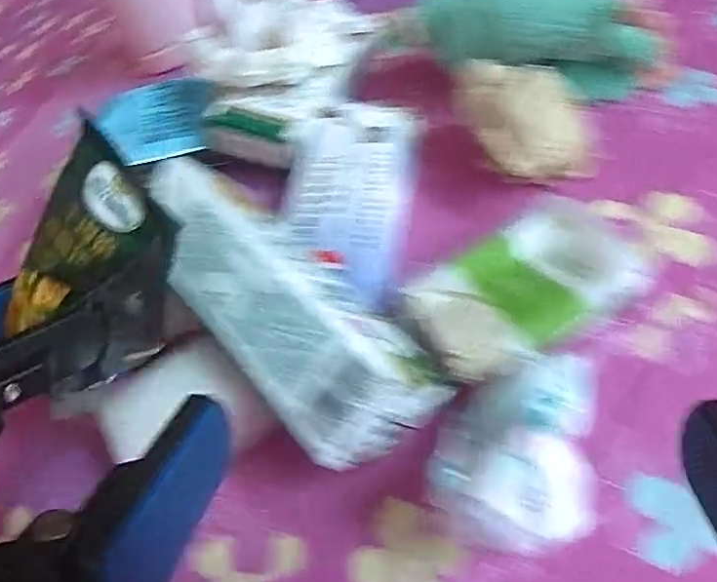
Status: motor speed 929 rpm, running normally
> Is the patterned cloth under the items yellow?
No, it's pink-purple.
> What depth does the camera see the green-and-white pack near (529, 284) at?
8.0 in
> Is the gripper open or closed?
Open.
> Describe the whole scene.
A blurry pile of cartons, packets and crumpled wrappers lies on a pink-purple cloth with a floral pattern. A dark packet is on the left, and a teal-green object is at the top. Dark gripper parts with blue show at the edges.
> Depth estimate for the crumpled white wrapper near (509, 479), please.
6.1 in
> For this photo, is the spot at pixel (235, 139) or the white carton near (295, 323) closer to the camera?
the white carton near (295, 323)
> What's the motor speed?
929 rpm.
